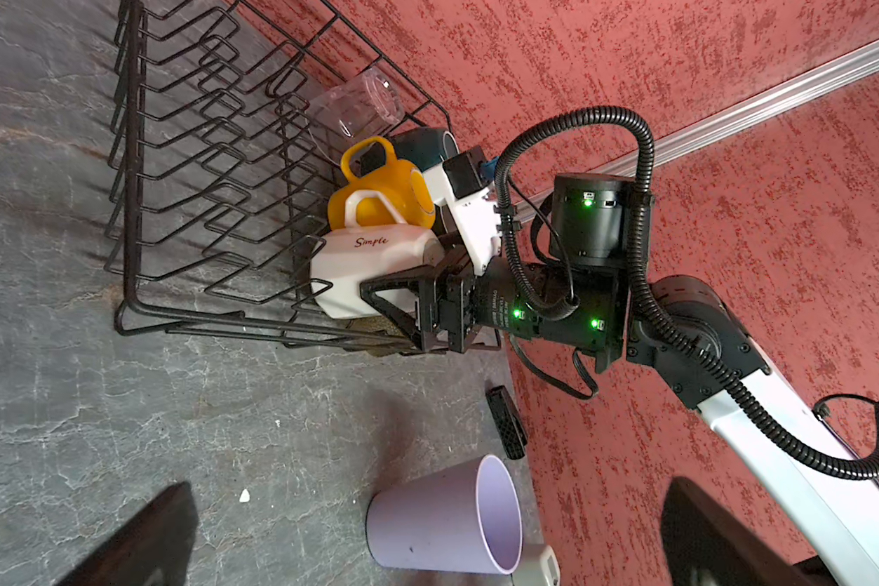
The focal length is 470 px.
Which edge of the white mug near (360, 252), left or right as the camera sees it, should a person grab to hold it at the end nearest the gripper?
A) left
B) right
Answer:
B
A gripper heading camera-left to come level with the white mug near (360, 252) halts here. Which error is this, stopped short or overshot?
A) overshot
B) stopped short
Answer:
B
